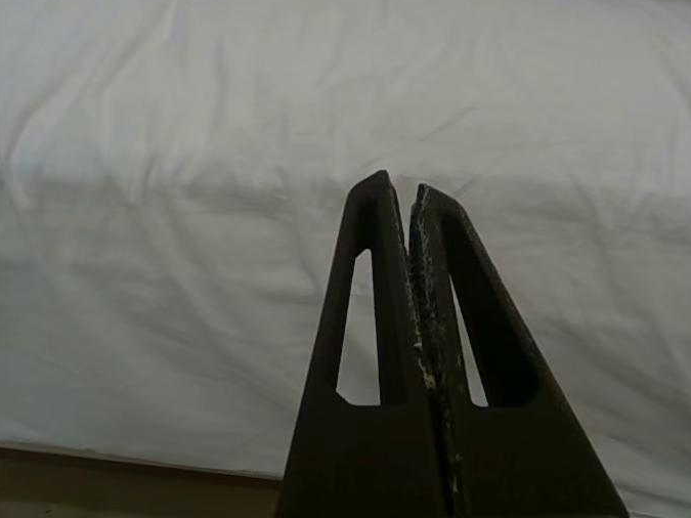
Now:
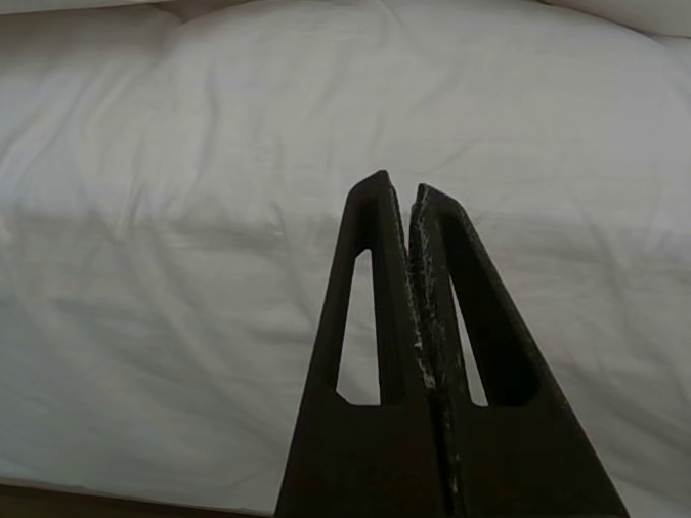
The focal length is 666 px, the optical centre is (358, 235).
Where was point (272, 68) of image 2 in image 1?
[277, 42]
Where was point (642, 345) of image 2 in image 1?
[626, 301]
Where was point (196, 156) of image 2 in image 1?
[205, 124]
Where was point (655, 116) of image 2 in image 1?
[639, 85]
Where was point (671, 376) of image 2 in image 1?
[654, 331]
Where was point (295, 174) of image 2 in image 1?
[299, 140]
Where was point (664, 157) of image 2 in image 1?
[647, 123]
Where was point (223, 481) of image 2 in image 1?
[229, 443]
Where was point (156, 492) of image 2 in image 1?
[165, 454]
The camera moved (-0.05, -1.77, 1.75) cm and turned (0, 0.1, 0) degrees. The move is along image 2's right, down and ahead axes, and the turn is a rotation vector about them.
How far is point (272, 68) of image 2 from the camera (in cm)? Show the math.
Match in image 1: (277, 42)
Lens distortion: small
Corrected for the turn = (277, 42) rotated by (0, -0.1, 0) degrees = (276, 42)
Parallax in y = 42 - 68 = -26 px
Pixels from centre = 42 - 235 = -193 px
Depth = (focal length · move down - pixels from centre · move ahead) / parallax = (666 · (-1.77) - (-193) · 1.75) / (-26) = (-1178.82 - (-337.75)) / (-26) = -841.07 / (-26) = 32.3 cm
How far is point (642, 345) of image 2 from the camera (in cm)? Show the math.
Match in image 1: (626, 301)
Lens distortion: small
Corrected for the turn = (626, 301) rotated by (0, -0.1, 0) degrees = (625, 301)
Parallax in y = 301 - 345 = -44 px
Pixels from centre = 301 - 235 = 66 px
Depth = (focal length · move down - pixels from centre · move ahead) / parallax = (666 · (-1.77) - 66 · 1.75) / (-44) = (-1178.82 - 115.5) / (-44) = -1294.32 / (-44) = 29.4 cm
